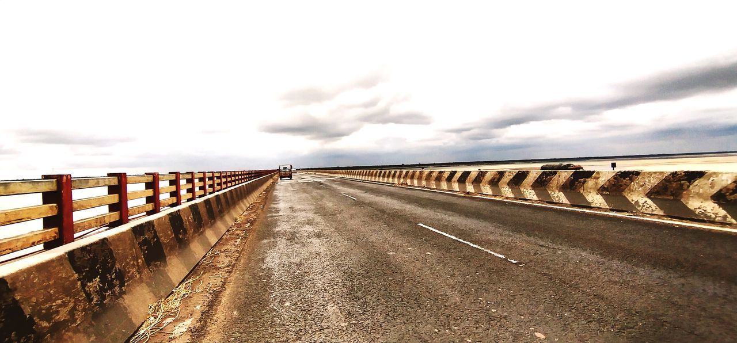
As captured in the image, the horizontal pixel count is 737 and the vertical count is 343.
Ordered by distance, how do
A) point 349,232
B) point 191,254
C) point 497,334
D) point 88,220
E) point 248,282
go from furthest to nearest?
point 349,232, point 191,254, point 248,282, point 88,220, point 497,334

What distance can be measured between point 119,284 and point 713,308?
18.2ft

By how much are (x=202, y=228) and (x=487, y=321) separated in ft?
18.3

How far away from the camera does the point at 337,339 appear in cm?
301

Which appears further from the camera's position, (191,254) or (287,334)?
(191,254)

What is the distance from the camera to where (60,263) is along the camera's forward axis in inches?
109

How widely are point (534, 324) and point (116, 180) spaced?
498 cm

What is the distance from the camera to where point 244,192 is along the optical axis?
14414 mm

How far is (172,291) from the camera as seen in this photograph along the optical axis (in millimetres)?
4406

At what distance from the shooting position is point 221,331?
3270 mm

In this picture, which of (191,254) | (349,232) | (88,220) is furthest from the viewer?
(349,232)

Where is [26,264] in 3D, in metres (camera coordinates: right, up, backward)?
(-2.41, -0.65, -2.50)

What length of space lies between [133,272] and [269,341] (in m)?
1.84

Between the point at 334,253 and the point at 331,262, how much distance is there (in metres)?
0.54

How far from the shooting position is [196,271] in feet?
17.5

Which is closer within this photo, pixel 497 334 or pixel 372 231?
pixel 497 334

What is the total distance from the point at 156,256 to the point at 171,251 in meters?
0.52

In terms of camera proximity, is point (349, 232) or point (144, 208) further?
point (349, 232)

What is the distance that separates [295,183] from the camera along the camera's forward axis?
34281 millimetres

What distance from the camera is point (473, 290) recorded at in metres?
3.98

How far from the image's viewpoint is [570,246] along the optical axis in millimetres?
5676

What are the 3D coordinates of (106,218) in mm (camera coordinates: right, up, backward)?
(-3030, -542, -4109)

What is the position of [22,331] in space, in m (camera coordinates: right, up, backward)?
(-2.27, -1.05, -2.34)
